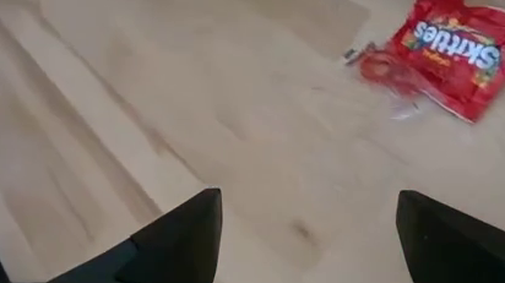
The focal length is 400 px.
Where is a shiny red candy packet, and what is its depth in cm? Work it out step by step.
Location: (461, 44)
Edge pixels: (433, 98), (482, 6)
Span in pixels = √((482 − 433)² + (98 − 6)²) = 104 px
True span ≈ 6.7 cm
Distance = focal length × true span ÷ span in pixels = 400 × 6.7 ÷ 104 = 25.8 cm
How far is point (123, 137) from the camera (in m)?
0.390
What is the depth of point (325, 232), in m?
0.282
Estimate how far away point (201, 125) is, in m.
0.351
